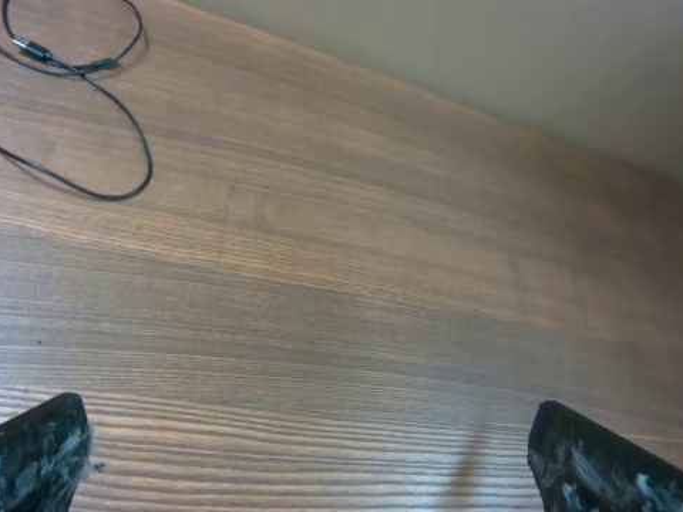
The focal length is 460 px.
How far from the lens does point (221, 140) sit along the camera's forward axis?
0.49 metres

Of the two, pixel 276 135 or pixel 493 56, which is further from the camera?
pixel 493 56

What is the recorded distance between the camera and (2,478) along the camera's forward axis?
67mm

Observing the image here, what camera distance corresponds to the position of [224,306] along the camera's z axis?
398 mm

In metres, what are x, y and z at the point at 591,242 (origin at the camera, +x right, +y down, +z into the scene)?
(0.374, -0.020, 0.712)

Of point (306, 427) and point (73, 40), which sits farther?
point (73, 40)

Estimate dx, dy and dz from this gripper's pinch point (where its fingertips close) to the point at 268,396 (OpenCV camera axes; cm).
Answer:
(-5.4, 8.1, 28.1)

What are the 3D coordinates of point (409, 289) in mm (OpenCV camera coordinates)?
(72, 36, 502)

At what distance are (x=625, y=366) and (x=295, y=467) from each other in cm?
46.5

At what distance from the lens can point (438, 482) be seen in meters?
0.41

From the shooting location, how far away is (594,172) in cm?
82.8

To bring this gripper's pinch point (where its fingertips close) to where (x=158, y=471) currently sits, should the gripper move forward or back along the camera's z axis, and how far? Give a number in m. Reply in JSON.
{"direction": "forward", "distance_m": 0.220}

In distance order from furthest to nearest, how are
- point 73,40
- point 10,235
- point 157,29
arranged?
point 157,29 > point 73,40 > point 10,235

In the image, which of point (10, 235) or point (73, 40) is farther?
point (73, 40)

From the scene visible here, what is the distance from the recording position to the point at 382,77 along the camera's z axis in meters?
0.69

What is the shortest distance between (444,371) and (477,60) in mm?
487

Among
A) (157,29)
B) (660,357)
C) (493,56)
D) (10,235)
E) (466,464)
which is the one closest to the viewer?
(10,235)

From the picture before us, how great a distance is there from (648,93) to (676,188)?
272mm

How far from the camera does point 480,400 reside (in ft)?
1.54

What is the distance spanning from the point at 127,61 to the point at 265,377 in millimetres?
371

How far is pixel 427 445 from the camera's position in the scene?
42.0cm

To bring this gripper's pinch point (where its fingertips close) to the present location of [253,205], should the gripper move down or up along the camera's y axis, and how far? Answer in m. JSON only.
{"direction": "up", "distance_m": 0.085}

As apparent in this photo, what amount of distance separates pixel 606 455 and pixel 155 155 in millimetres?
451

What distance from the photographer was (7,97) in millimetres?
404

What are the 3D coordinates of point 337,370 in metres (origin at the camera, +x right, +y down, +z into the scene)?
(-0.004, 0.103, 0.416)

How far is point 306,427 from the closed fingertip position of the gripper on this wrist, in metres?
0.30

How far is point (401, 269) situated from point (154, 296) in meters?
0.26
